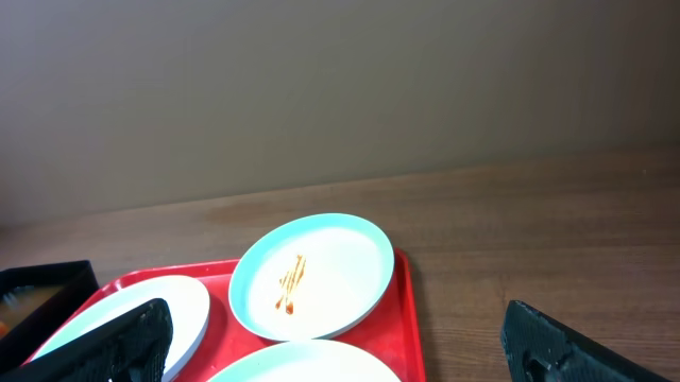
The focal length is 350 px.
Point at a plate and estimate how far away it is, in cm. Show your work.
Position in the image: (329, 248)
Endpoints: (231, 281), (392, 272)
Size in the image = √((392 − 231)² + (281 − 272)²) = 161 px
True size ≈ 18.2 cm
Distance from the camera = focal length × true size ÷ size in the image = 350 × 18.2 ÷ 161 = 39.6 cm
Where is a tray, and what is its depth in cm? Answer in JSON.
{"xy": [386, 334], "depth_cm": 31.2}
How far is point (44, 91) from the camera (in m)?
0.662
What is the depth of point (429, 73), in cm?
54.4
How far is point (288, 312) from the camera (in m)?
0.357
